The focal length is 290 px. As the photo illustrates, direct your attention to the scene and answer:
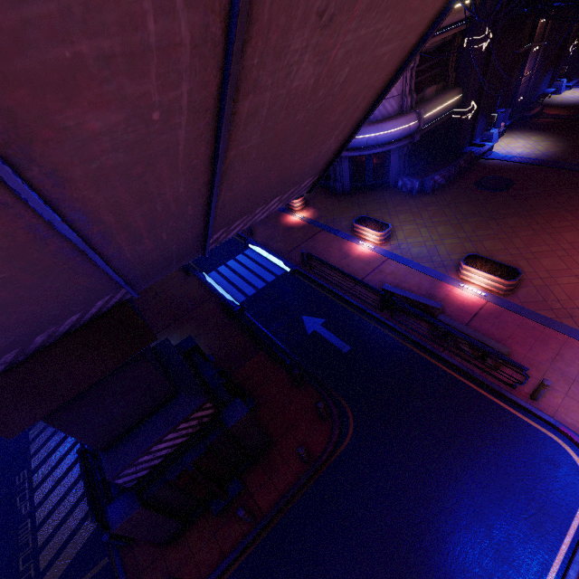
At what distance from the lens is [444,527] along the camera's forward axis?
307 inches

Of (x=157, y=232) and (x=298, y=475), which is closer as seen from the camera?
(x=157, y=232)

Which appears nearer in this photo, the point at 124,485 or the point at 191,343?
the point at 124,485

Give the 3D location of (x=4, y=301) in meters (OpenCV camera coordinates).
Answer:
(-2.64, 0.11, 2.68)

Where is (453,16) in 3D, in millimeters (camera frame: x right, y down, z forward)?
(8845, -14692, 15594)

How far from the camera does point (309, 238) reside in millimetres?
18328

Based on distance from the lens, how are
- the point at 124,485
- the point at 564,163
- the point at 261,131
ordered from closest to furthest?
1. the point at 261,131
2. the point at 124,485
3. the point at 564,163

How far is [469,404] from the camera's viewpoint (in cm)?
984

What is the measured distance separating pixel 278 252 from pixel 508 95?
78.7 feet

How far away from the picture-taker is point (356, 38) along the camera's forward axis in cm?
256

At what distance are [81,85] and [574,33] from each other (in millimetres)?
42872

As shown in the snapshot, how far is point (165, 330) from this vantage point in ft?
49.1

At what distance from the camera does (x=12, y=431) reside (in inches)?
189

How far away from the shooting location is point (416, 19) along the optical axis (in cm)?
293

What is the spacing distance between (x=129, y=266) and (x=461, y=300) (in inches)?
517

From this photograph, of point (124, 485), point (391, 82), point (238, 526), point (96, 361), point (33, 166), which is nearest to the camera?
point (33, 166)

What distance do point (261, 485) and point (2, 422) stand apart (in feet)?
23.4

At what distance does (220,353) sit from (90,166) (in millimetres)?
12037

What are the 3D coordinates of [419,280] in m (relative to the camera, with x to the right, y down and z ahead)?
(6.30, -0.46, 14.04)

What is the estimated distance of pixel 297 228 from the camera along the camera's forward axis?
1945cm

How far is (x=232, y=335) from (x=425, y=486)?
9.29 meters

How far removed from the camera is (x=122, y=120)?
176cm
